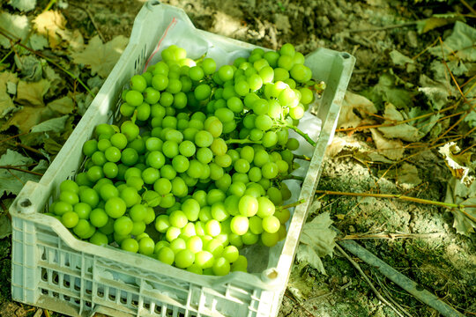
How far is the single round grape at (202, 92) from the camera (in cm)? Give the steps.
Endpoints: (193, 92), (211, 92)
Actual size ~ 2.1 cm
Size in the image = 211 - 193 = 18 px
Focal length ~ 510 px
Depth = focal length * actual size / size in the image = 510 * 2.1 / 18 = 59.5 cm
